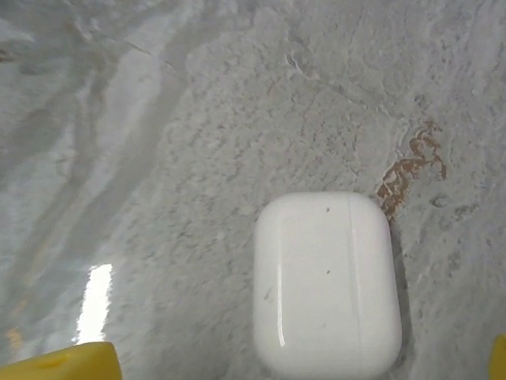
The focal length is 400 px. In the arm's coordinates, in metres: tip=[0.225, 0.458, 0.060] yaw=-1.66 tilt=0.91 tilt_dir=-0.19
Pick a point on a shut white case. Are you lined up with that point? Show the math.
Shut white case: pixel (326, 286)
Where the gripper would land if lowered vertically: (295, 366)
Offset right in the picture ≈ 0.009 m
Offset up in the picture ≈ 0.022 m
Picture right, in the arm's axes = (cos(yaw), sin(yaw)) = (cos(-1.66), sin(-1.66)) = (-0.089, -0.996)
Picture up, in the arm's axes = (-sin(yaw), cos(yaw)) = (0.996, -0.089)
Move = offset right × picture right + offset up × picture up = 0.009 × (-0.089, -0.996) + 0.022 × (0.996, -0.089) = (0.021, -0.011) m
New position = tip + move = (0.225, 0.458) + (0.021, -0.011) = (0.246, 0.447) m
Distance to move = √(0.021² + (-0.011)²) = 0.024 m
Lined up (within 0.02 m)? 0.024 ≥ 0.02, so no
